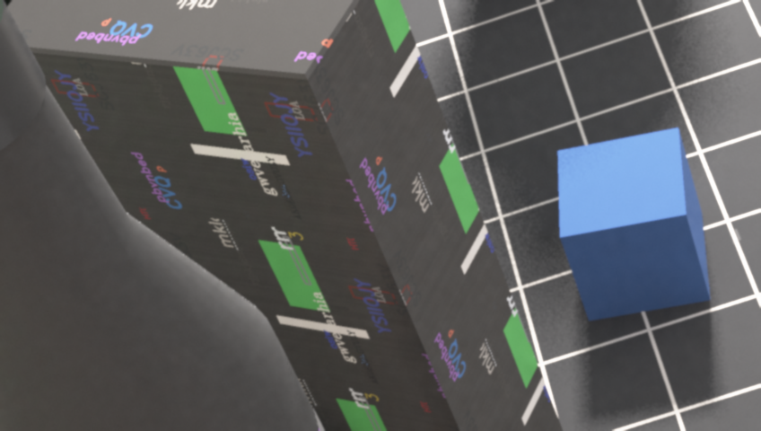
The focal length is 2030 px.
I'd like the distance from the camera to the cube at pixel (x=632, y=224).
Relative to the camera, the cube at pixel (x=632, y=224) sits at a depth of 53.2 centimeters.

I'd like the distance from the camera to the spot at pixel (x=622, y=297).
Relative to the camera, the spot at pixel (x=622, y=297) sits at a depth of 55.1 centimeters.

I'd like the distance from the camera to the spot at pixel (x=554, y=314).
Relative to the camera, the spot at pixel (x=554, y=314) sits at a depth of 56.4 centimeters.

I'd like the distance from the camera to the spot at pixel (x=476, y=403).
Relative to the camera, the spot at pixel (x=476, y=403) sits at a depth of 48.8 centimeters.

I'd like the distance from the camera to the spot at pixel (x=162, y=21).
Relative to the camera, the spot at pixel (x=162, y=21) sits at a depth of 43.5 centimeters.

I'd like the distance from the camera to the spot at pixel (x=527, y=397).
Relative to the camera, the spot at pixel (x=527, y=397) sits at a depth of 51.2 centimeters.

